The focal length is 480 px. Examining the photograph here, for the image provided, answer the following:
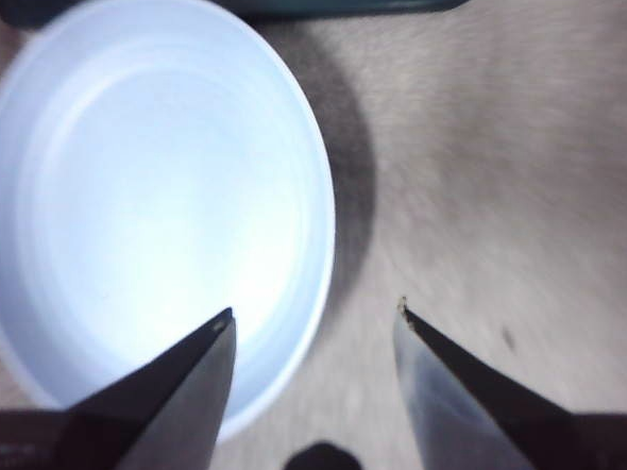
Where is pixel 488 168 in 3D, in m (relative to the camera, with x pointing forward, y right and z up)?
(0.189, 0.069, 0.026)

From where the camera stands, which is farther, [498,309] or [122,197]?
[122,197]

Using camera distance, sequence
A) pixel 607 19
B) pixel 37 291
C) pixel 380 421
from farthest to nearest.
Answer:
pixel 37 291
pixel 380 421
pixel 607 19

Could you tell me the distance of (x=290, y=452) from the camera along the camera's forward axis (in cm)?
22.4

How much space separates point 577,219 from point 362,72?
4.10 inches

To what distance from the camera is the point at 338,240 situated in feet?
0.70

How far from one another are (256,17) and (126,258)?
0.14 meters

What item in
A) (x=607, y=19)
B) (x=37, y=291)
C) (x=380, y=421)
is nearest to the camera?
(x=607, y=19)

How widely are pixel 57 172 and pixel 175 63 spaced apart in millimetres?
87

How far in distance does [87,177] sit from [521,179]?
209mm

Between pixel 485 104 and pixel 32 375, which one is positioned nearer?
pixel 485 104

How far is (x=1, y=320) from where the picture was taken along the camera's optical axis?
222mm

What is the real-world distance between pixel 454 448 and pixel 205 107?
0.19m

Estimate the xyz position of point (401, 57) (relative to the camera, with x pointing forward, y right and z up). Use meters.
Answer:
(0.201, 0.037, 0.075)

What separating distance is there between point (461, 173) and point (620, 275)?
0.221 ft

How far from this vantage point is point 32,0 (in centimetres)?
27.0

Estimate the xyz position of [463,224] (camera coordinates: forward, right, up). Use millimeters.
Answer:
(193, 61, 4)

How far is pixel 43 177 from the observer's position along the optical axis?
249 mm

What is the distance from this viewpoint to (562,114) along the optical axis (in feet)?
0.59

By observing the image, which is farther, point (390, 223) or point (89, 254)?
point (89, 254)

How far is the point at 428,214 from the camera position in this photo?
0.20 meters

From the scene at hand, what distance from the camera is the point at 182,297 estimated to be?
237 millimetres

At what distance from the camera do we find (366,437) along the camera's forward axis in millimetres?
210
